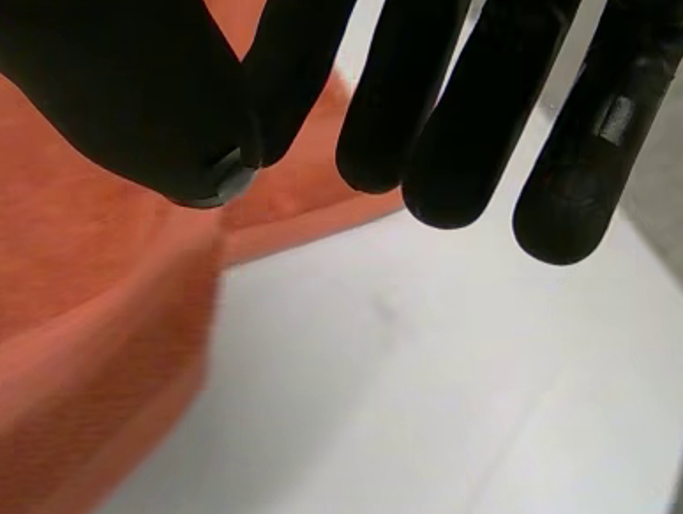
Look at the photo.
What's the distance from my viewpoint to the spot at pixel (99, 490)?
0.267 metres.
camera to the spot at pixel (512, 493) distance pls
0.394 metres.
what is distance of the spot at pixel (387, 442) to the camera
0.358 metres.
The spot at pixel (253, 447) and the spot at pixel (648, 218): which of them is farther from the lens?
The spot at pixel (648, 218).
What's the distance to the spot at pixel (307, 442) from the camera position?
0.330 metres.
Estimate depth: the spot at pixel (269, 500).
0.305 metres.
